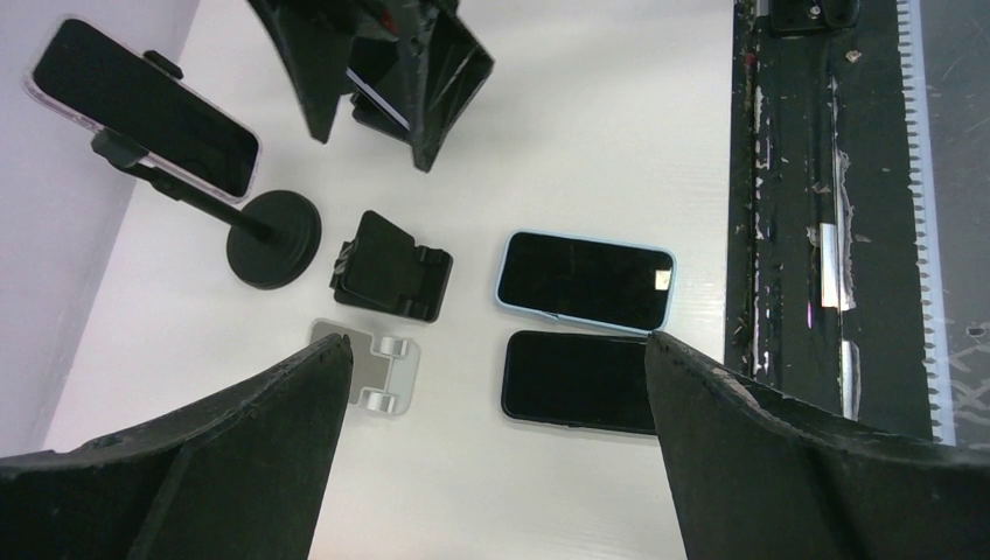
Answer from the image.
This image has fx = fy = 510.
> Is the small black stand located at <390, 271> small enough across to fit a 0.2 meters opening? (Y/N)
Y
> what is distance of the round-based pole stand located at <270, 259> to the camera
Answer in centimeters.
53.1
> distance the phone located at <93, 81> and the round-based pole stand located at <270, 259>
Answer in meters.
0.226
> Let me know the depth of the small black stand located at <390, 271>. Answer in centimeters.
43.7
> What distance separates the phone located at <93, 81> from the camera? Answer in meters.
0.338
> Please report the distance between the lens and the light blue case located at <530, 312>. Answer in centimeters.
44.3
